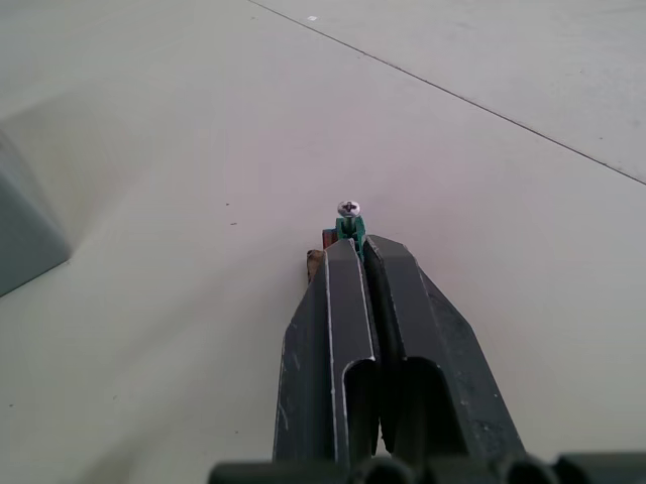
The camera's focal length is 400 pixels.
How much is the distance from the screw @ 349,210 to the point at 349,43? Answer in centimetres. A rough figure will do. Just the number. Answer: 17
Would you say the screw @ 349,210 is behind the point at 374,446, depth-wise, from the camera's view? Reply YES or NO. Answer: YES.
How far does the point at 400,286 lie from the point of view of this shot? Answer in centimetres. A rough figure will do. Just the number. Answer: 7
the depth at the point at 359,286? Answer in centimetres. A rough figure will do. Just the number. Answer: 7
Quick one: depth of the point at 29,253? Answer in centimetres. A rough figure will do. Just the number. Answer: 13
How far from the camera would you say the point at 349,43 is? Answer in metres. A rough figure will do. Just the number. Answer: 0.24
